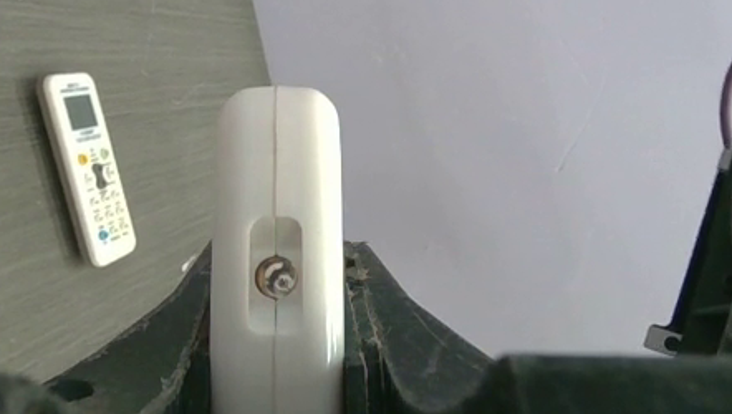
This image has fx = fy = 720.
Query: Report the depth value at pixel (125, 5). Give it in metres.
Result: 0.582 metres
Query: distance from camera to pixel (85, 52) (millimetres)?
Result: 518 millimetres
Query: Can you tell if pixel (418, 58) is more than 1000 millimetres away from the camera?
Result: no
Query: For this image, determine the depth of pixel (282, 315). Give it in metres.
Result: 0.089 metres
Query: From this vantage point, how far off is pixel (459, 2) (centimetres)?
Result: 83.3 centimetres
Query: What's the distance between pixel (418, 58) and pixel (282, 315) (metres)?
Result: 0.792 metres
